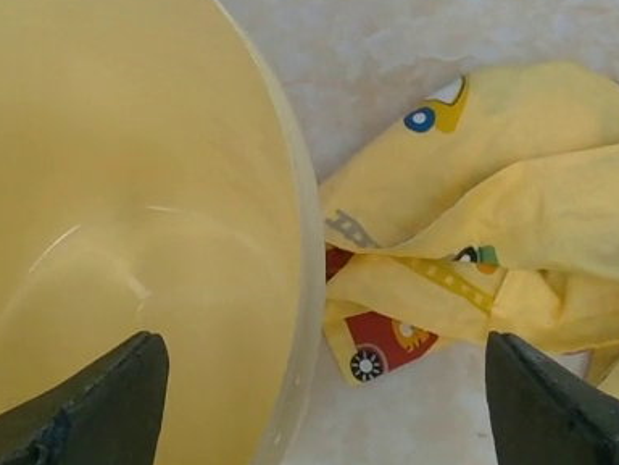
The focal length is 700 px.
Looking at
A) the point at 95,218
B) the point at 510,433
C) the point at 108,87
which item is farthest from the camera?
the point at 95,218

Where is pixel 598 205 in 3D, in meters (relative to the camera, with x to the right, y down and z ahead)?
(0.157, -0.014, 0.375)

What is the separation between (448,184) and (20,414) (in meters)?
0.33

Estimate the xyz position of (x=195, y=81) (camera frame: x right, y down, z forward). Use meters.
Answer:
(-0.041, -0.055, 0.257)

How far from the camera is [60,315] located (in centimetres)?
37.1

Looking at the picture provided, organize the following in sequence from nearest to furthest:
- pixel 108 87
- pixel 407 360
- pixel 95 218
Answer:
pixel 108 87 < pixel 95 218 < pixel 407 360

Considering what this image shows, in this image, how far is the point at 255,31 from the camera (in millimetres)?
470

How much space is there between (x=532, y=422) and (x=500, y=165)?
299 millimetres

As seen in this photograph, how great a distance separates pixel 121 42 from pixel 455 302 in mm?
230

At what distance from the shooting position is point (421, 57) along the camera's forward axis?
0.46 metres

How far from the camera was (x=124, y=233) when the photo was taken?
1.226ft

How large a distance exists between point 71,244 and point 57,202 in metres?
0.03

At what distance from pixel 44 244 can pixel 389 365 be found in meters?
0.20

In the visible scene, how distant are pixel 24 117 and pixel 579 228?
281 millimetres

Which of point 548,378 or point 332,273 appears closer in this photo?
point 548,378

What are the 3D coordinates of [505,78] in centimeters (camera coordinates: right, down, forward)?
(11.4, -8.9, 40.7)

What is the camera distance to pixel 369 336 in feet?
1.33

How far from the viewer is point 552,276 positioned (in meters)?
0.40

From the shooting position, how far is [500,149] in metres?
0.40

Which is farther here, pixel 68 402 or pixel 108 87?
pixel 108 87

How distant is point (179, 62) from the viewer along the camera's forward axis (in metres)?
0.25

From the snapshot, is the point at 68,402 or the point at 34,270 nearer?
the point at 68,402

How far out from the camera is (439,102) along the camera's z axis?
0.41 metres
